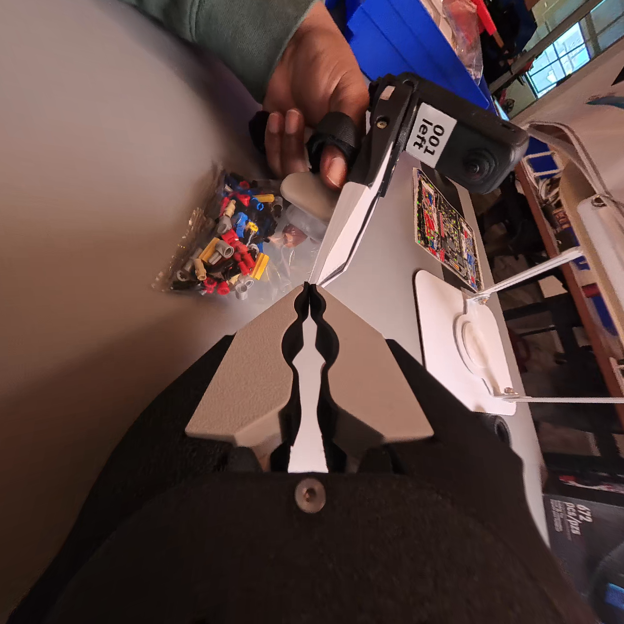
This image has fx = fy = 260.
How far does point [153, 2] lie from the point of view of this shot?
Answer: approximately 18.4 cm
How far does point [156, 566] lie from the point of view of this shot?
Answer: approximately 4.1 cm
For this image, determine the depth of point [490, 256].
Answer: approximately 203.6 cm
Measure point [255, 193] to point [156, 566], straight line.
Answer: approximately 18.2 cm
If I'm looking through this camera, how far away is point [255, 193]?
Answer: approximately 17.7 cm
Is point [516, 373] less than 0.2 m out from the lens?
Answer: nope
